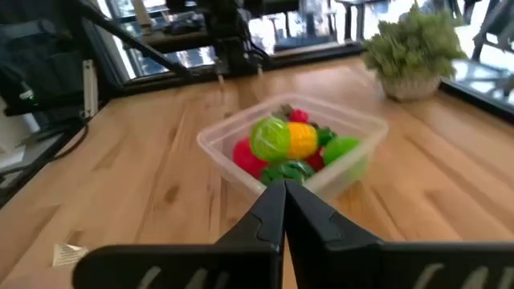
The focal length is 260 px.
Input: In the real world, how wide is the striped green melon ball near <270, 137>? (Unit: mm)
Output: Probably around 44 mm.
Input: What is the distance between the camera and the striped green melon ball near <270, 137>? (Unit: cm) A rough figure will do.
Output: About 28 cm.
